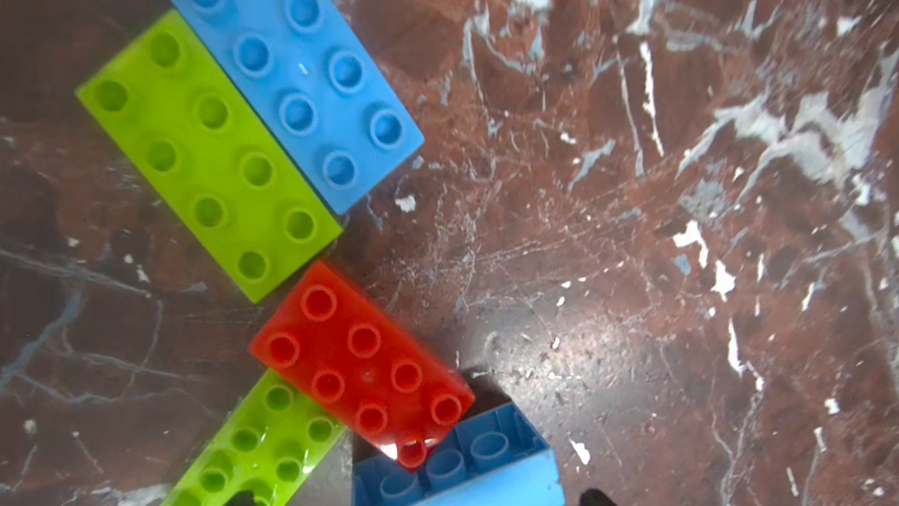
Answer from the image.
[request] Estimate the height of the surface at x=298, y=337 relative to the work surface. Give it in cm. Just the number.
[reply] 2.1
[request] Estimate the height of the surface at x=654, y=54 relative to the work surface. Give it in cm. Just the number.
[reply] 0.0
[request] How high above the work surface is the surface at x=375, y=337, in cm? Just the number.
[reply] 2.2
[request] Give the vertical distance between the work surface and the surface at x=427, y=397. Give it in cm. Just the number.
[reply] 2.0
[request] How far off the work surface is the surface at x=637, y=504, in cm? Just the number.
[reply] 0.0
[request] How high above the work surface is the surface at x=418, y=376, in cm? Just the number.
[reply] 2.4
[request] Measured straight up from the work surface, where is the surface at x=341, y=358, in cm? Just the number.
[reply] 2.0
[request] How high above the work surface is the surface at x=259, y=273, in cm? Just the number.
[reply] 2.0
